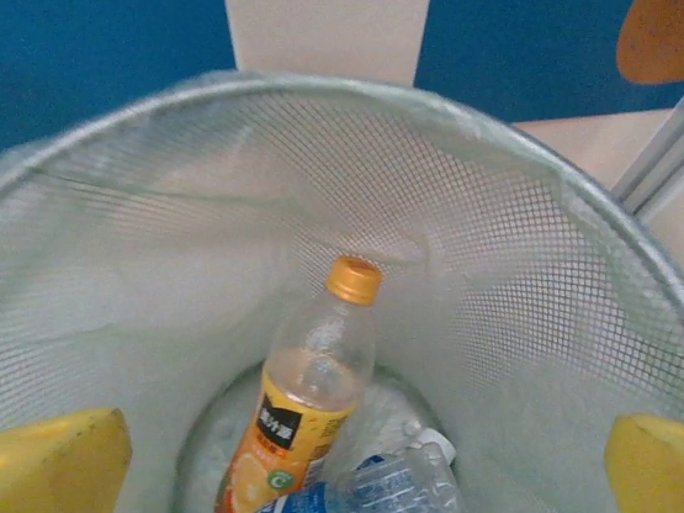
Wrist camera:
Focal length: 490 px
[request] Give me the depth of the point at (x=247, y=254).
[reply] 10.2 inches
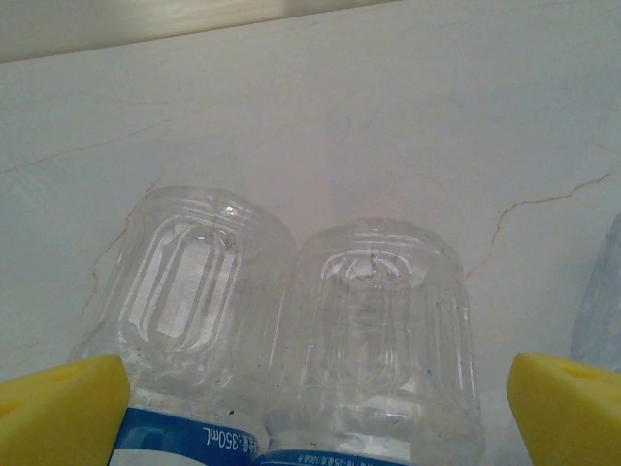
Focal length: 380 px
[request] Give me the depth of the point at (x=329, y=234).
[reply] 8.0 inches
